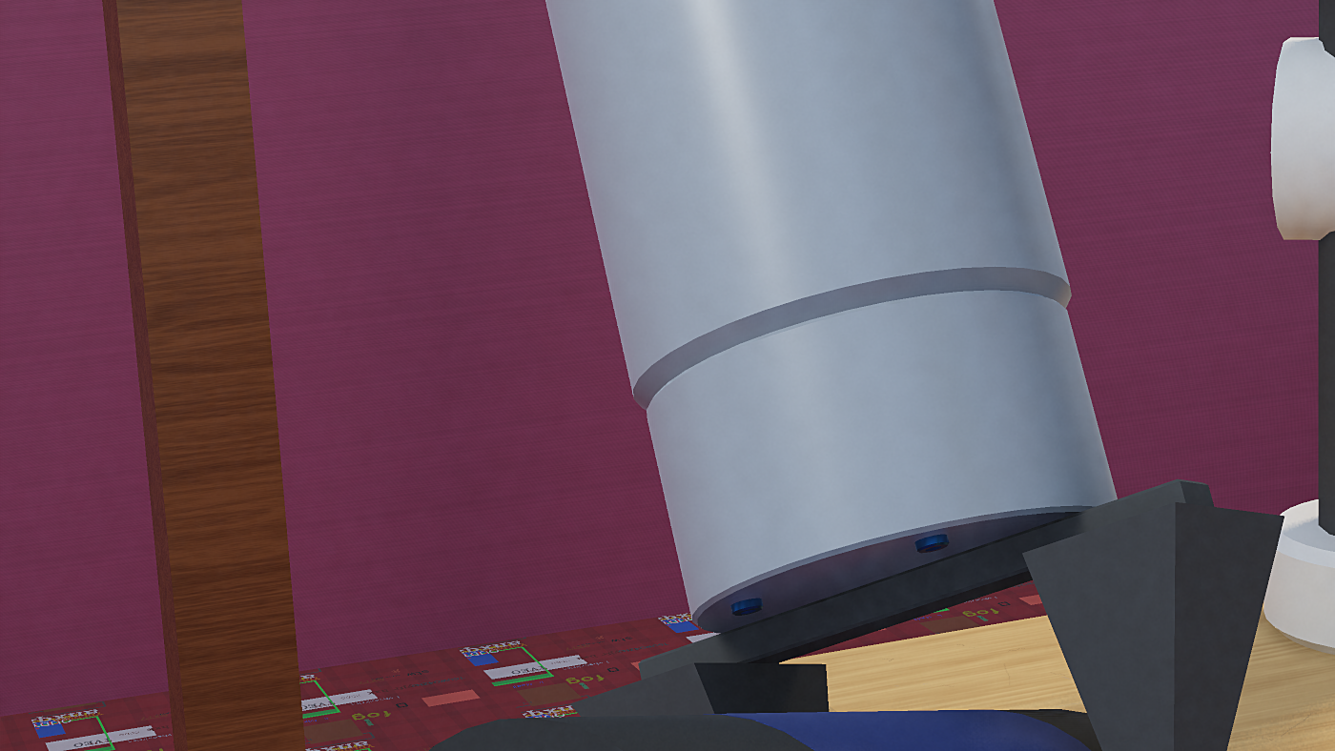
Farther one, point x=18, y=465 or point x=941, y=83?
point x=18, y=465
From the camera's point of view, is point x=425, y=28 or point x=174, y=713 farther away?
point x=425, y=28
I'd like the distance from the camera to point x=163, y=611.
8.1 ft
